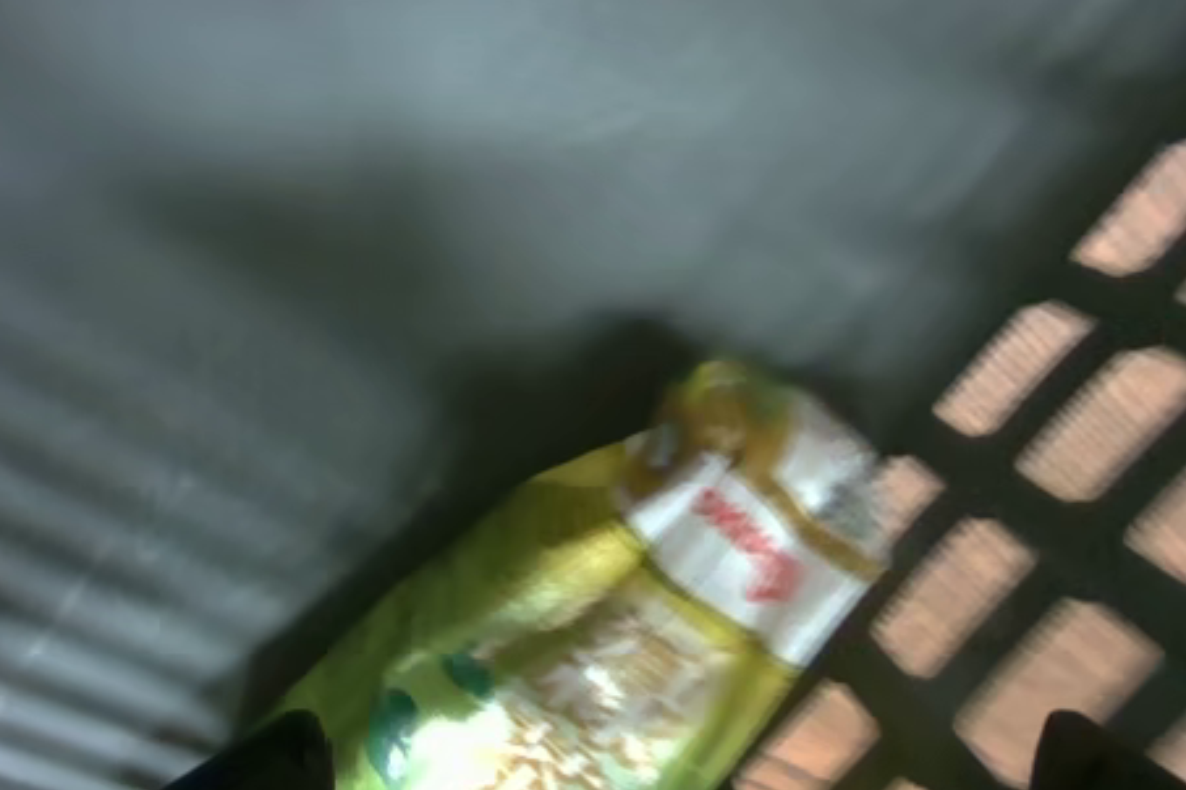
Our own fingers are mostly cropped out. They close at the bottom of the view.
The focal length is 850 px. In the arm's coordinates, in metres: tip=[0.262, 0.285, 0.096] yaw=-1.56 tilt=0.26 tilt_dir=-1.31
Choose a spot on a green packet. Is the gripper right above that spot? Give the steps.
Green packet: pixel (543, 699)
Spot straight below the gripper: (601, 595)
Gap right in the picture ≈ -0.009 m
Gap up in the picture ≈ -0.014 m
Picture right, in the arm's axes = (cos(yaw), sin(yaw)) = (cos(-1.56), sin(-1.56)) = (0.011, -1.000)
Picture up, in the arm's axes = (-sin(yaw), cos(yaw)) = (1.000, 0.011)
Move = gap right * picture right + gap up * picture up = -0.009 * (0.011, -1.000) + (-0.014) * (1.000, 0.011) = (-0.014, 0.009) m
New position = tip + move = (0.262, 0.285) + (-0.014, 0.009) = (0.248, 0.294) m
Distance to move = sqrt((-0.014)^2 + 0.009^2) = 0.017 m
Lined up (within 0.02 m)? 0.017 < 0.02, so yes
